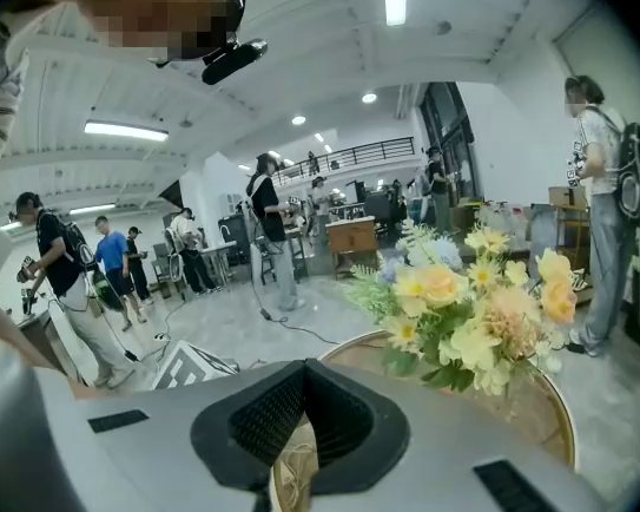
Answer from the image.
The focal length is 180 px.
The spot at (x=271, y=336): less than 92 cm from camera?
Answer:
no
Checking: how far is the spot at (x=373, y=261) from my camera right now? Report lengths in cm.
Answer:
approximately 247.6 cm
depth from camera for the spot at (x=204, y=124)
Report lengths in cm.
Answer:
approximately 222.8 cm
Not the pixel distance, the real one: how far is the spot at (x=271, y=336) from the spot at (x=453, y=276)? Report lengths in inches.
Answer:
approximately 56.3 in
